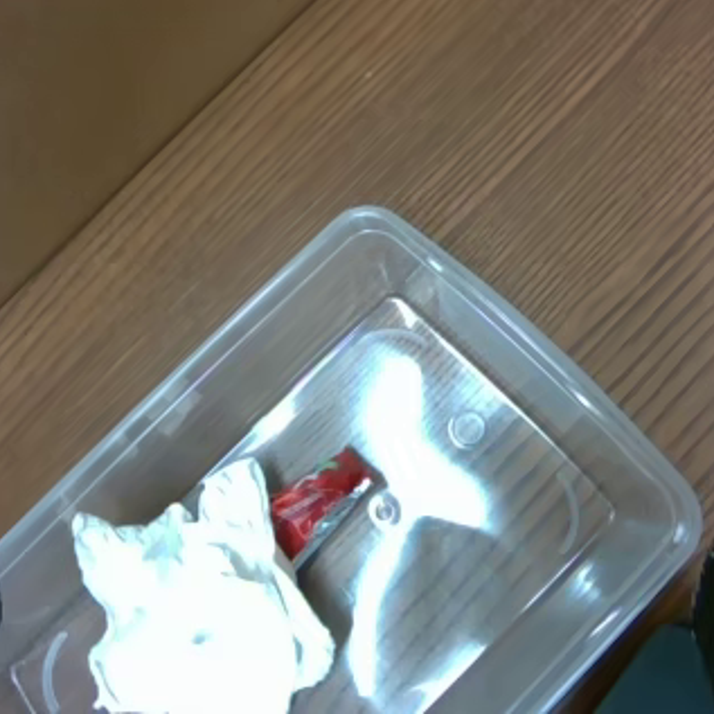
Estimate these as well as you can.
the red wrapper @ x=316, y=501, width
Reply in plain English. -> The real width of the red wrapper @ x=316, y=501 is roughly 3 centimetres.
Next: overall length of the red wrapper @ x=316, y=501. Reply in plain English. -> In the real world, the longest dimension of the red wrapper @ x=316, y=501 is about 5 centimetres.
